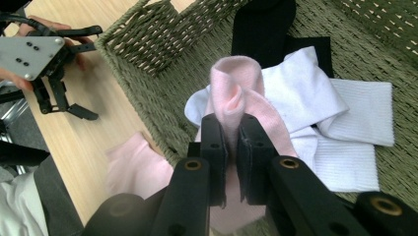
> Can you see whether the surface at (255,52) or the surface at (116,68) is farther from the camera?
the surface at (255,52)
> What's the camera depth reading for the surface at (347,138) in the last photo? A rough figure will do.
about 22 cm
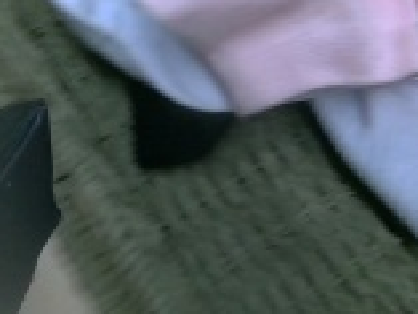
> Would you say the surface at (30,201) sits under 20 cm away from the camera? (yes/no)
yes
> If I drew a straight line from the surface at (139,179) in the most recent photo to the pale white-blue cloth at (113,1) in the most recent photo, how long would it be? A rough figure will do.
about 7 cm
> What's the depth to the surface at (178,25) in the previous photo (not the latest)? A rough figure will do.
about 26 cm
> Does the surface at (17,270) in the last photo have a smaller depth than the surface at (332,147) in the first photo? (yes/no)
yes
